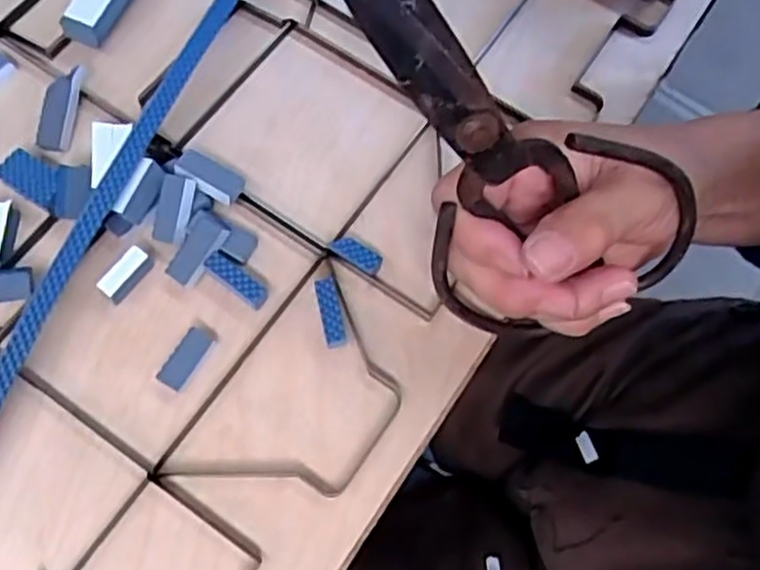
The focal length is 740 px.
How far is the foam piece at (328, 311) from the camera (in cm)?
31.4
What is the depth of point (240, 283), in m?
0.311
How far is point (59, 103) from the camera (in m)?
0.342
